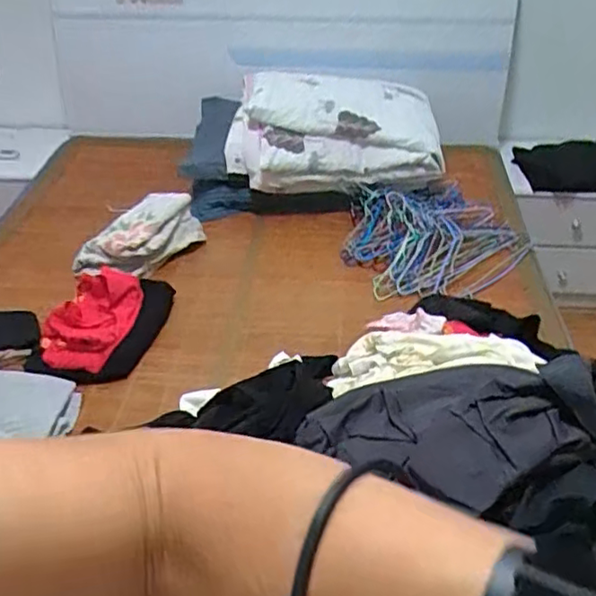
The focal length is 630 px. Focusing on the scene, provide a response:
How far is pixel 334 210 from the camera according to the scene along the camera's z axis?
1.81 m

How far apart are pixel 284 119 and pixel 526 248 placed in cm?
73.1

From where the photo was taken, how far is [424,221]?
1.70 m

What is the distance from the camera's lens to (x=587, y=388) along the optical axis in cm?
84.9

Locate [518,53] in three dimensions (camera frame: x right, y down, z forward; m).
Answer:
(0.756, -0.839, 2.145)

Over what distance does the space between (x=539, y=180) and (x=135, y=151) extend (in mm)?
1434

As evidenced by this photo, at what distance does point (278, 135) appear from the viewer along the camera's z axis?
68.15 inches

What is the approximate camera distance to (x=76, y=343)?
124.2 centimetres

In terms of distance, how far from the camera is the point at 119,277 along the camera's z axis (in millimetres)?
1331

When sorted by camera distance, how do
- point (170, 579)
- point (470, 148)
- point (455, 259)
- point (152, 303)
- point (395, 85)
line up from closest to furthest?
1. point (170, 579)
2. point (152, 303)
3. point (455, 259)
4. point (395, 85)
5. point (470, 148)

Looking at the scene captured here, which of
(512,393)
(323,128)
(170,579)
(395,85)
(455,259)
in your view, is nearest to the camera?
(170,579)

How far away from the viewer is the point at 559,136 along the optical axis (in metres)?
2.35

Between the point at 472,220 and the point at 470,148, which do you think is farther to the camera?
the point at 470,148

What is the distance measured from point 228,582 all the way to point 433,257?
142.8 centimetres

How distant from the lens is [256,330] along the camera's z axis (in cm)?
140.7

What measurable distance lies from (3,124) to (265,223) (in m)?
1.00

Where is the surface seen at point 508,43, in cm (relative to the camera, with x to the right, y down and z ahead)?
(70.5, -85.2, 209.5)

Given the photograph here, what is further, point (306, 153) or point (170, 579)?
point (306, 153)

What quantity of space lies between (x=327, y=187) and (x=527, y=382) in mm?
1012

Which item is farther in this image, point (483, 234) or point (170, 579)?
point (483, 234)

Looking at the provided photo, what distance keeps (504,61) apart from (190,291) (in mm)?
1417

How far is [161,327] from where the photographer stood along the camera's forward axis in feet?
4.49

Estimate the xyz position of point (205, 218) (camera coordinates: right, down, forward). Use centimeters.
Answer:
(-26.3, -22.7, 178.8)
